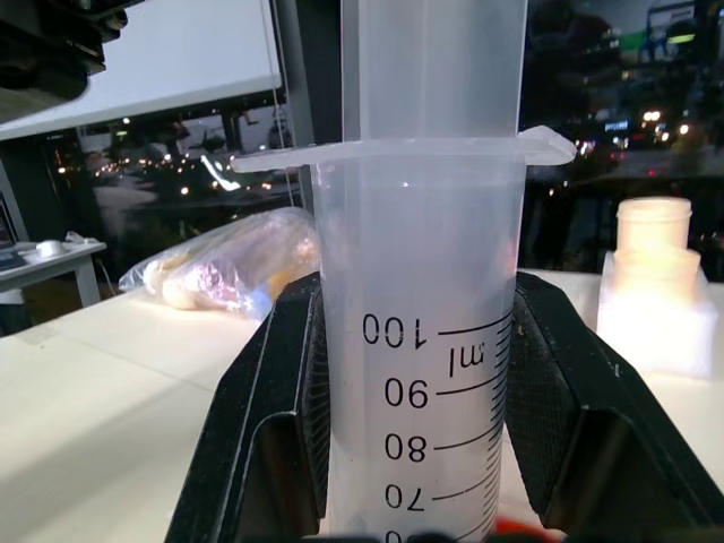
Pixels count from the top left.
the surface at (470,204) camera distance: 7 centimetres.
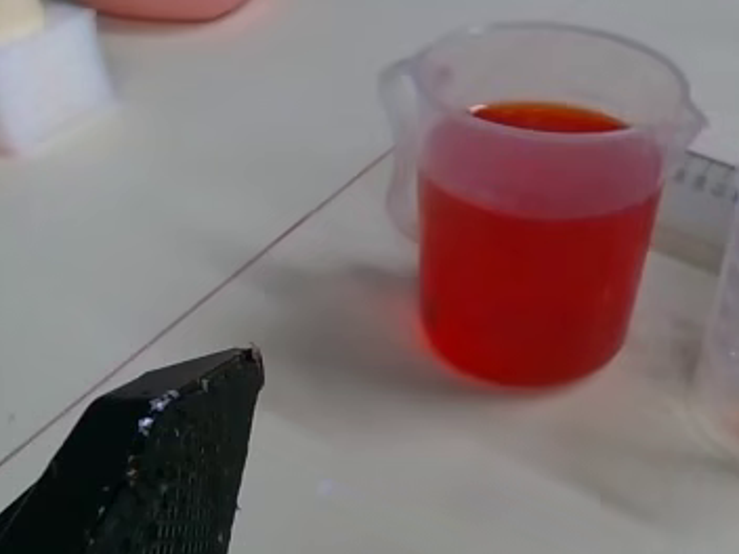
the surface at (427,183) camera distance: 29 centimetres.
